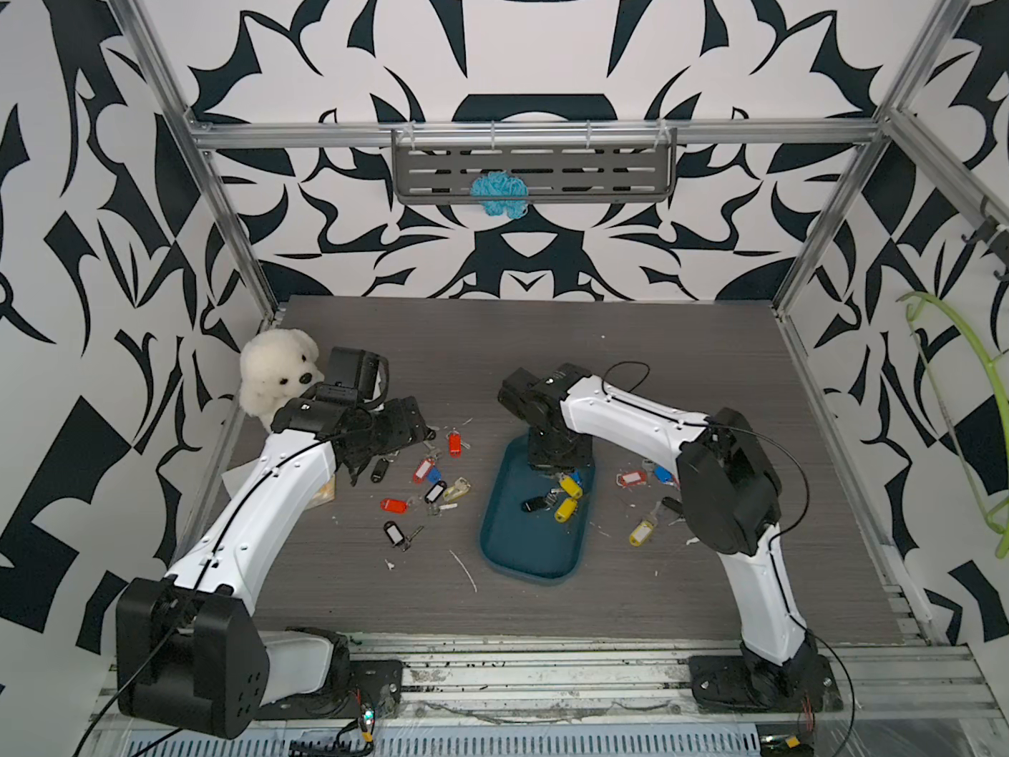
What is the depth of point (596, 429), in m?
0.66
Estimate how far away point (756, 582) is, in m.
0.59
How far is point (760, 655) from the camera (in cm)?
65.5
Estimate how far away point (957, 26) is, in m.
0.80
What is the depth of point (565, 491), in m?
0.93
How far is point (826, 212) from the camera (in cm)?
107.2
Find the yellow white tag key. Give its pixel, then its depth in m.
(642, 531), 0.897 m
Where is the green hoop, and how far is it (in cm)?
(1008, 516), 65.2 cm
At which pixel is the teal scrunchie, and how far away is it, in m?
(493, 184), 0.923 m
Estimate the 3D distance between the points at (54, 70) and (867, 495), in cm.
141.7
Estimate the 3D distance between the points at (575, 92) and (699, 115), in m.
0.22
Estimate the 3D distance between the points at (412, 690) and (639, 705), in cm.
31.5
